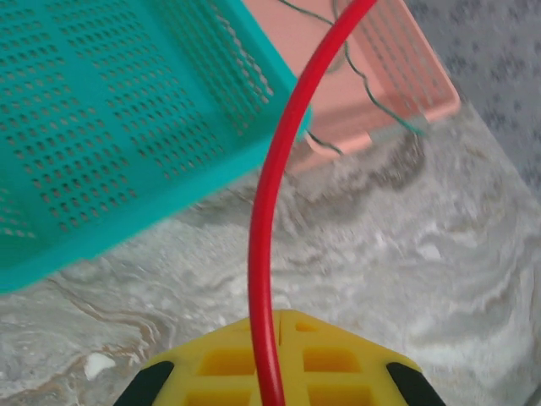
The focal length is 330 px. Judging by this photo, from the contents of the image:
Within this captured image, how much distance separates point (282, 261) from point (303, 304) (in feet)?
0.154

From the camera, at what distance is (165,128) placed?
0.336 meters

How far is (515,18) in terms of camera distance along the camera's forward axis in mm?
475

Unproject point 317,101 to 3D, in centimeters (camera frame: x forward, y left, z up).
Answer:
(40.9, -5.3, 12.5)

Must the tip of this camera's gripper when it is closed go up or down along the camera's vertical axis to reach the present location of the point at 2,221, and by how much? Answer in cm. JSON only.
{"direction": "up", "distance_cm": 2.3}

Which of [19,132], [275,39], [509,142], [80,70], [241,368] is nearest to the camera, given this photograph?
[241,368]

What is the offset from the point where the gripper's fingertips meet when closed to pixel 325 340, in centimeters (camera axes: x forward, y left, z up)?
(-2.1, -1.0, 0.5)

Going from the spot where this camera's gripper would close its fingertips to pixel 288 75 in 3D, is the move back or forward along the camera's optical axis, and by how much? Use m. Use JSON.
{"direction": "forward", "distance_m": 0.183}

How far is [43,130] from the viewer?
0.301 m

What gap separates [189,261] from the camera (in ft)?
1.016

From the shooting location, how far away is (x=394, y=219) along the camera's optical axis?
39.6 centimetres

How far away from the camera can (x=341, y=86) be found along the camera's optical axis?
429 millimetres

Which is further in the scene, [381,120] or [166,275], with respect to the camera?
[381,120]

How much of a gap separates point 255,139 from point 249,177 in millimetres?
45

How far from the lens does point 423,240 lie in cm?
40.1

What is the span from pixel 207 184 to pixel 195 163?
0.117 m

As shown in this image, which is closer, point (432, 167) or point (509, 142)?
point (432, 167)

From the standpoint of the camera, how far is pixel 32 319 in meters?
0.259

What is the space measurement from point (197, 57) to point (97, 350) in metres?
0.288

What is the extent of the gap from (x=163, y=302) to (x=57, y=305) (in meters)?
0.083

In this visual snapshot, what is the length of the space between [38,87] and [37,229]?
5.47 inches

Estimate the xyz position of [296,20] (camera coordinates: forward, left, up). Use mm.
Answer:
(437, -29, 242)

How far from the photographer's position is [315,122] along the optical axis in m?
0.399

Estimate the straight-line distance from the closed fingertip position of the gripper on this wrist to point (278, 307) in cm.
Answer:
23.8

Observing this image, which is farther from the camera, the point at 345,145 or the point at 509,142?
the point at 509,142

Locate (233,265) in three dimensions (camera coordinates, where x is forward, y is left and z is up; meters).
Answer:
(0.321, 0.040, -0.060)

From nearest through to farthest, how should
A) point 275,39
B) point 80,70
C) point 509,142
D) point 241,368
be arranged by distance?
1. point 241,368
2. point 80,70
3. point 275,39
4. point 509,142
